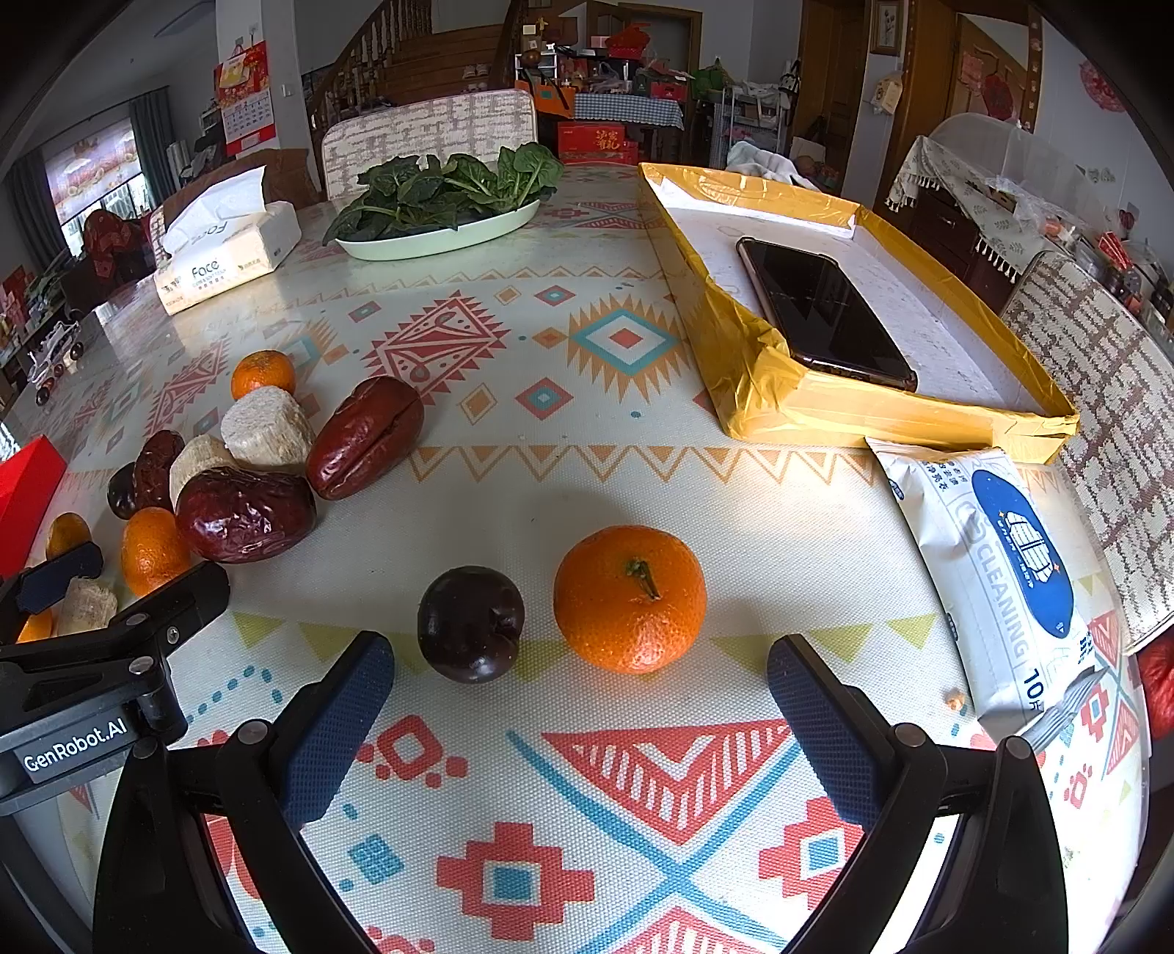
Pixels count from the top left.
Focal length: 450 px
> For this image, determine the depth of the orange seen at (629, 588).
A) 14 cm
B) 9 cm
B)
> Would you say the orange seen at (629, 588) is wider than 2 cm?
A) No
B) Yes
B)
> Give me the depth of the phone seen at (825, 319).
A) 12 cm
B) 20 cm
B)
